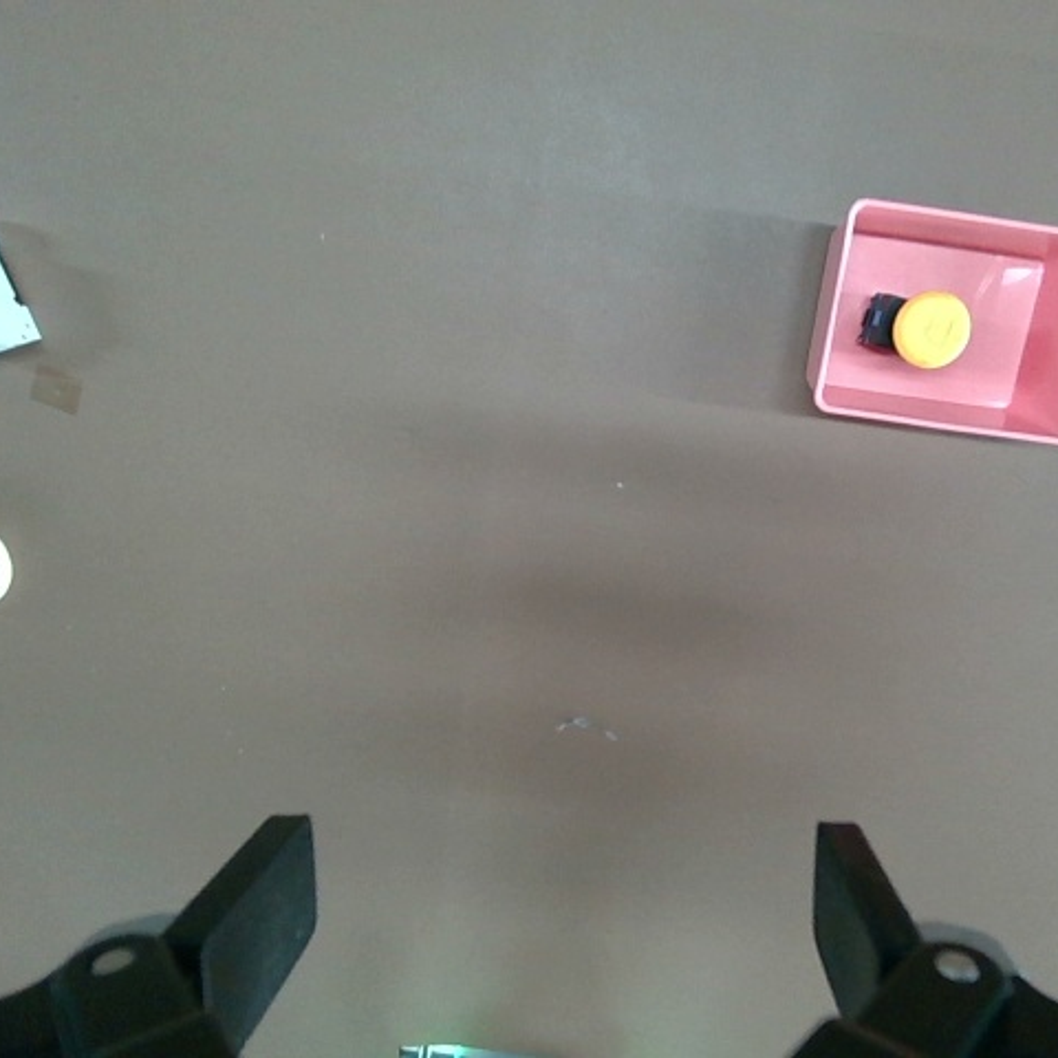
### Hey, how wide's the yellow button? Round it.
4 cm

### Which of these two is further from the camera: the yellow button, the pink box?
the pink box

